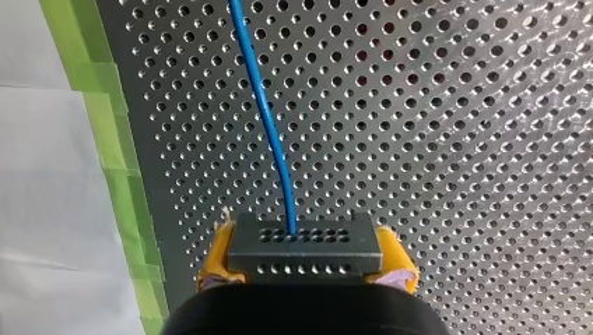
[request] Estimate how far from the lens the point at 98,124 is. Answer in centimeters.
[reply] approximately 40.5 centimeters
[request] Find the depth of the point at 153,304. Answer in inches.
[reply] approximately 20.9 inches
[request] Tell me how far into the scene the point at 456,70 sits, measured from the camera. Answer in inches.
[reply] approximately 13.0 inches
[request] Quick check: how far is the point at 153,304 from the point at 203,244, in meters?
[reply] approximately 0.133 meters
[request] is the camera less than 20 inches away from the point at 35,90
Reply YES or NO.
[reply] YES
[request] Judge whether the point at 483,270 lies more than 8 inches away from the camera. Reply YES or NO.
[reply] YES
